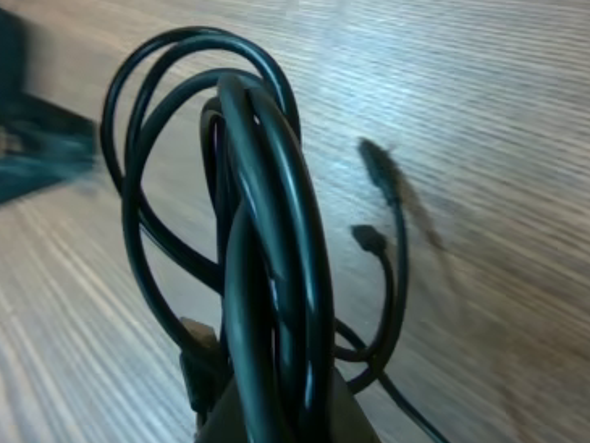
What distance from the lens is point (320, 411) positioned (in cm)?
7.3

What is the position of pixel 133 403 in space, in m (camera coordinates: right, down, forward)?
(-0.090, 0.101, 0.296)

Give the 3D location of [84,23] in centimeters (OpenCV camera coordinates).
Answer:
(-17.3, -16.3, 42.2)

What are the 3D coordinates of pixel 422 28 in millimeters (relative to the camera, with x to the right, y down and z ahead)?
(59, -89, 236)

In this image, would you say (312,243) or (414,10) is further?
(414,10)

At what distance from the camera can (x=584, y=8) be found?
19.6cm

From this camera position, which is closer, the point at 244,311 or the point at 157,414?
the point at 244,311

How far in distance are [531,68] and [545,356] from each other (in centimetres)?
10.9

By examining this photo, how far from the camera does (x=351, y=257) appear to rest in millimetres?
234

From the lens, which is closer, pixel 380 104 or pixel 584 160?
pixel 584 160

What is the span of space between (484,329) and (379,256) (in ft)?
0.170

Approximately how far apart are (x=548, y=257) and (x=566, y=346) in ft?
0.101

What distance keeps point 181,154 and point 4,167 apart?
17.5 cm

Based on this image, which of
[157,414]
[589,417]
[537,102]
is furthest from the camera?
[157,414]

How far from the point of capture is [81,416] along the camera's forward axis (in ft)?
1.049

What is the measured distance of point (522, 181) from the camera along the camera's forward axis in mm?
198

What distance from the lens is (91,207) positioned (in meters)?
0.361

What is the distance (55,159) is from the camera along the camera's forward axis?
14.6 centimetres

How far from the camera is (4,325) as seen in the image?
396 millimetres

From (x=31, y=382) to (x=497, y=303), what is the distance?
31.1 centimetres

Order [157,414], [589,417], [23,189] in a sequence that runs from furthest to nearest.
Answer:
[157,414] → [589,417] → [23,189]

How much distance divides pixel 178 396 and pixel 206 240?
83 millimetres

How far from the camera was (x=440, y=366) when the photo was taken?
7.96 inches
